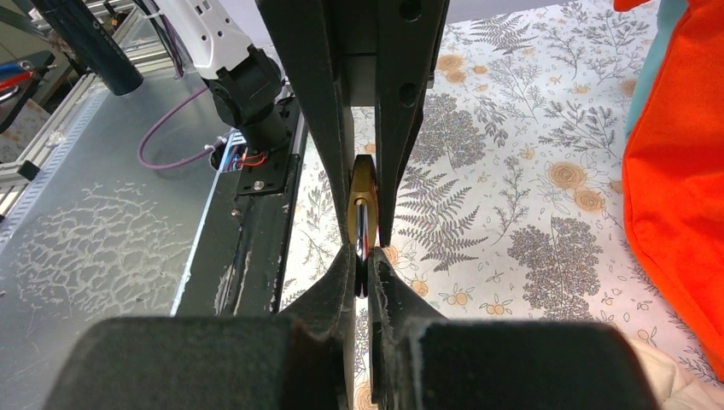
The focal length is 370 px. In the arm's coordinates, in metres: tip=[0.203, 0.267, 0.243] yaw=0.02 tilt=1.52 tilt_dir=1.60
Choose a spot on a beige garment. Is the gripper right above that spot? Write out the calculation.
Beige garment: at (667, 371)
Going straight down, the gripper lands at: (418, 383)
Error right in the image ~ 0.171 m
Error up in the image ~ -0.015 m (measured in the arm's xy plane; from this camera angle, the point appears above the landing spot)
Image right, in the arm's axes = (cos(yaw), sin(yaw)) = (cos(0.02), sin(0.02)) = (1.000, 0.020)
Image up, in the arm's axes = (-sin(yaw), cos(yaw)) = (-0.020, 1.000)
Move = error right * image right + error up * image up = 0.171 * (1.000, 0.020) + (-0.015) * (-0.020, 1.000) = (0.171, -0.012) m
New position = tip + move = (0.203, 0.267) + (0.171, -0.012) = (0.374, 0.255) m
Length of the move = sqrt(0.171**2 + (-0.012)**2) = 0.171 m
Lined up (within 0.02 m)? 0.171 >= 0.02, so no
